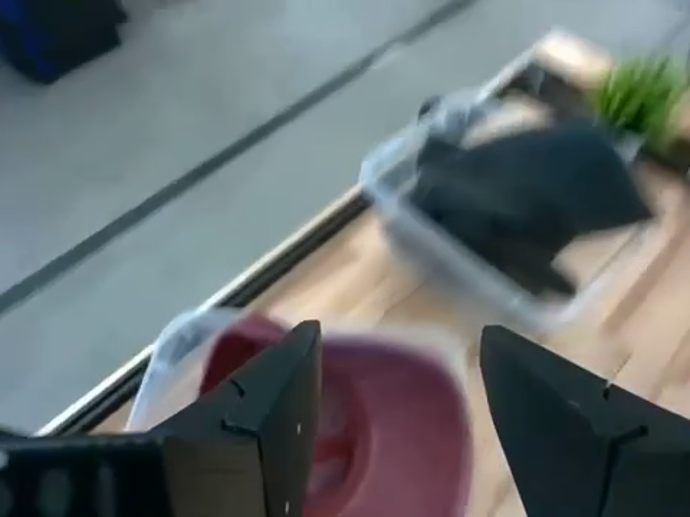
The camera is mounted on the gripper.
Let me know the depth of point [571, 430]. 6.9 cm
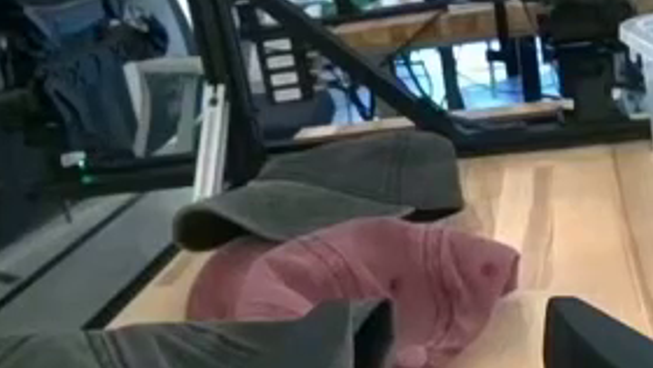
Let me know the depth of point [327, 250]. 46.0 cm
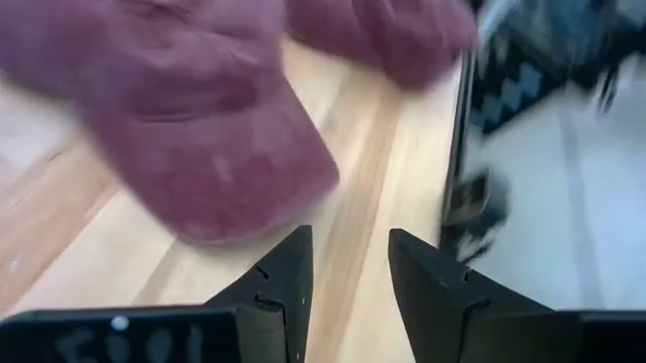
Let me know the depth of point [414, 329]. 8.5 cm
